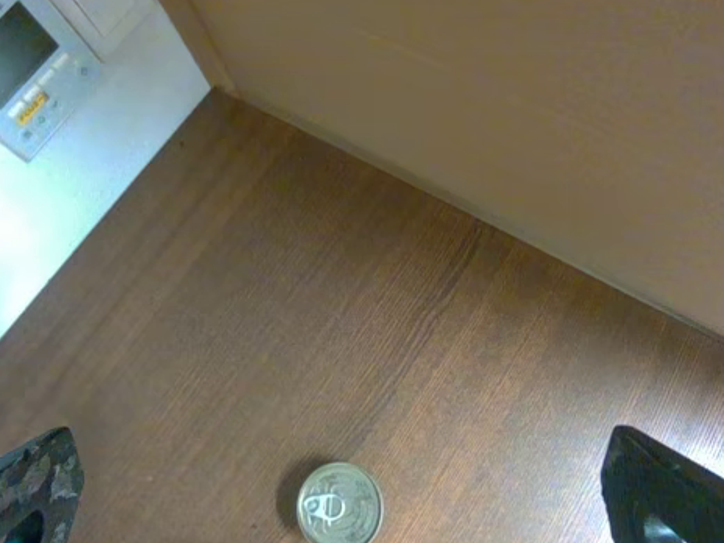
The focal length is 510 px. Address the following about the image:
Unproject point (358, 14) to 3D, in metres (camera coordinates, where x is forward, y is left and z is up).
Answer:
(0.407, 0.003, 0.208)

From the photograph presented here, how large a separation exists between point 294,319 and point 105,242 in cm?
26.6

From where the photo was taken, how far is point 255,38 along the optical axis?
526 millimetres

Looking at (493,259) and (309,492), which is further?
(493,259)

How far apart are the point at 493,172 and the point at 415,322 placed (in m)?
0.168

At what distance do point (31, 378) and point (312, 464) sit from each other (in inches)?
13.36

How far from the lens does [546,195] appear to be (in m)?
0.460

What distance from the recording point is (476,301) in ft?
1.733

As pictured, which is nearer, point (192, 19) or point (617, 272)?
point (617, 272)

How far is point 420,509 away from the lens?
0.465 m

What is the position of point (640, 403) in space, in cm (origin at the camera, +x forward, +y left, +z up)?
(47.5, -25.7, -12.2)

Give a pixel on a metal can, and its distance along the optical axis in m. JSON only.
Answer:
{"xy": [337, 509], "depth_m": 0.443}

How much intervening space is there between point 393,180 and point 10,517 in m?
0.549

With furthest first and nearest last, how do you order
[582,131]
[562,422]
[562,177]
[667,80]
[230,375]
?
[230,375] > [562,422] > [562,177] > [582,131] > [667,80]

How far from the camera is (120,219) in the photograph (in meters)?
0.620

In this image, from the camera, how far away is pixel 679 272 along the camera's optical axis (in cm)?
44.2

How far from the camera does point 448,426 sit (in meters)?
0.487

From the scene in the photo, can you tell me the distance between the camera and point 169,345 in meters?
0.552
